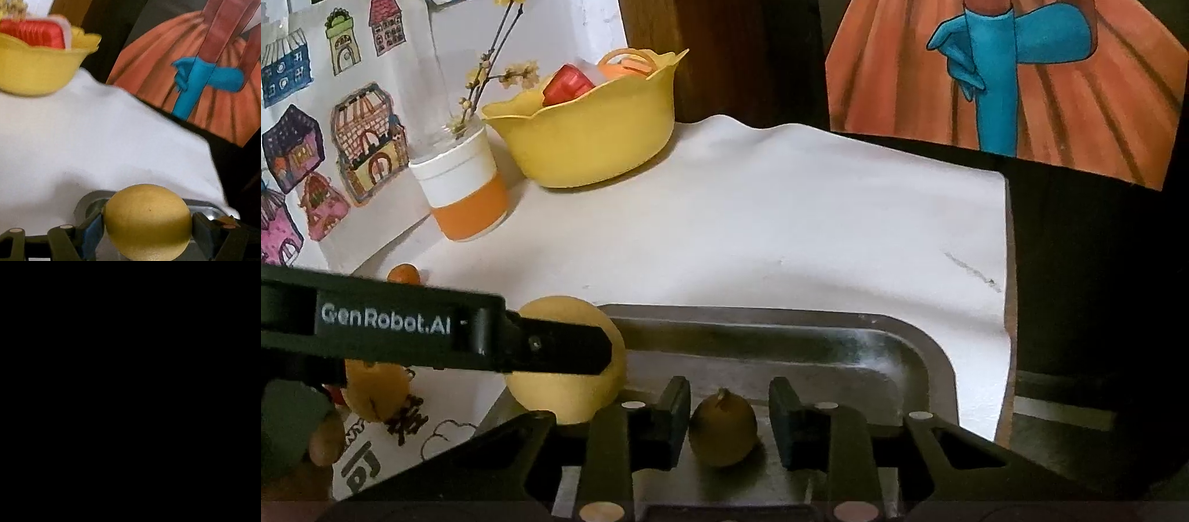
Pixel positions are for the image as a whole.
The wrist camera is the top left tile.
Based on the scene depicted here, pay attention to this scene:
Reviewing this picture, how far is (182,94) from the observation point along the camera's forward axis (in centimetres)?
75.9

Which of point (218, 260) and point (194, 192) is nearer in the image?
point (218, 260)

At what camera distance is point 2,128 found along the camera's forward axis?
26.3 cm

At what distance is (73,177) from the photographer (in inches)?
9.98

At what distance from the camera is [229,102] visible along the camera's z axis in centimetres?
76.7

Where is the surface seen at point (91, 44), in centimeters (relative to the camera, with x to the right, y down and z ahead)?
(-6.8, -14.7, 37.3)

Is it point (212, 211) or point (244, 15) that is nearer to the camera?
point (212, 211)

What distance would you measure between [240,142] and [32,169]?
82.4cm

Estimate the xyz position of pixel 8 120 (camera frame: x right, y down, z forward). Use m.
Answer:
(-0.163, -0.017, 0.280)

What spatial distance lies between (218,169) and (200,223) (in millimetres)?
879

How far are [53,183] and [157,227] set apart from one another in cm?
14.8

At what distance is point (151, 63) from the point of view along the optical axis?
70.7 cm

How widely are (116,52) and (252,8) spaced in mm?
459

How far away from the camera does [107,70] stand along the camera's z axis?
2.383ft

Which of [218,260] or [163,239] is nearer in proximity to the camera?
[218,260]

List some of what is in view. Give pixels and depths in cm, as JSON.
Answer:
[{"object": "yellow lemon", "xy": [148, 224], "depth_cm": 12.3}, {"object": "metal tray", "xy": [203, 205], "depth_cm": 27.5}]

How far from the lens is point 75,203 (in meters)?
0.226

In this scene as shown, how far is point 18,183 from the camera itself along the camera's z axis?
213mm
